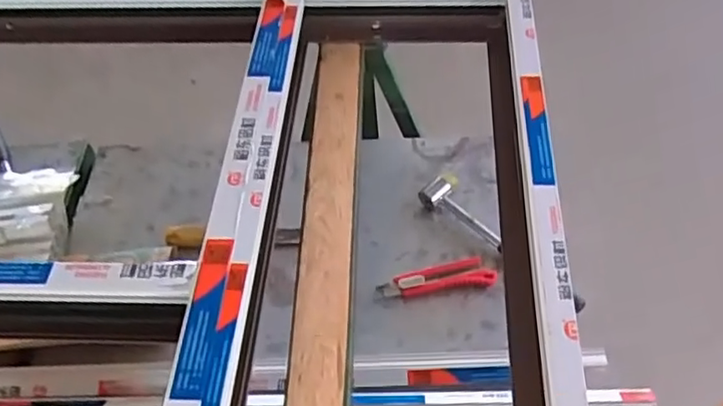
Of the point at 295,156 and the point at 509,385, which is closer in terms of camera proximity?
the point at 509,385

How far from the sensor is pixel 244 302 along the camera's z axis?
56.6 centimetres

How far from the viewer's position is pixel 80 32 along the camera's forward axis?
898mm

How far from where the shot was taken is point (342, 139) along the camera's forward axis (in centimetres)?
75.1

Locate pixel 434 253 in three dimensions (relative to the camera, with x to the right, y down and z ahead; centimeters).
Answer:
(10.3, 7.1, 89.8)

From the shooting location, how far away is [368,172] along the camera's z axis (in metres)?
0.939

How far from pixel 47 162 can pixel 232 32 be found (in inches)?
15.97

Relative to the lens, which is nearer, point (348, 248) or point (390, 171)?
point (348, 248)

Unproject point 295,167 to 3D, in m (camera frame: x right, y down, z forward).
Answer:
(-0.108, -0.057, 1.058)

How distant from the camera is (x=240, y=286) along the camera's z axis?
0.577 metres

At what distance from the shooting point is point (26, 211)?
3.026 feet

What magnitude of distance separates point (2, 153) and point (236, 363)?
730mm

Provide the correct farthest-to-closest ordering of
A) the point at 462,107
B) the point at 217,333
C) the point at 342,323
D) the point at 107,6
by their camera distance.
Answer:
1. the point at 462,107
2. the point at 107,6
3. the point at 342,323
4. the point at 217,333

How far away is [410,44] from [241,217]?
0.388 meters

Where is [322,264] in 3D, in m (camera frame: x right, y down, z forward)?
(-0.039, 0.063, 0.658)

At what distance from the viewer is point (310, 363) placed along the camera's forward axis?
0.586 metres

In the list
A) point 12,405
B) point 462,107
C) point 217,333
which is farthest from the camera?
point 462,107

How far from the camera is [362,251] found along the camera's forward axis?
2.927 ft

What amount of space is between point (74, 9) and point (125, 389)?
0.500 metres

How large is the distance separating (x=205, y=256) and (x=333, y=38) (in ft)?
1.302

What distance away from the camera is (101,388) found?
0.787m

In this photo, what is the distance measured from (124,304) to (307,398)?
0.190m

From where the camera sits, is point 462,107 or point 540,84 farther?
point 462,107
